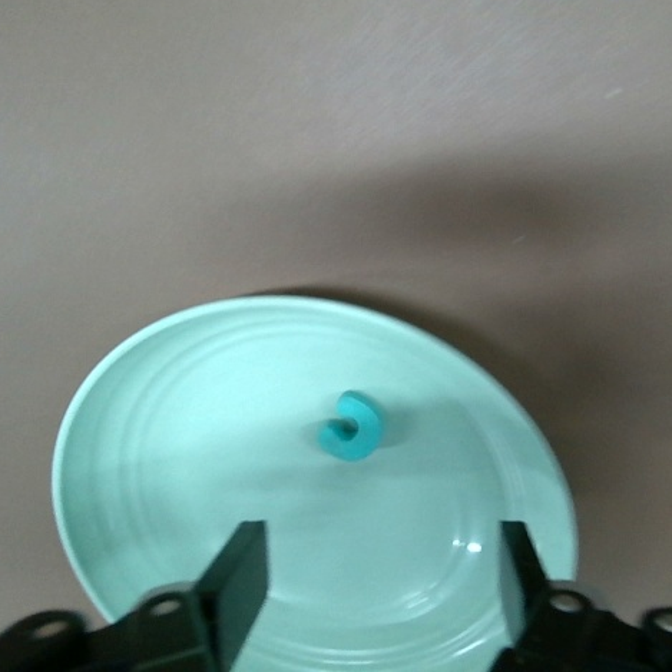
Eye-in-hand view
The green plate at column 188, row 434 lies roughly 3.8 inches from the fingertips.
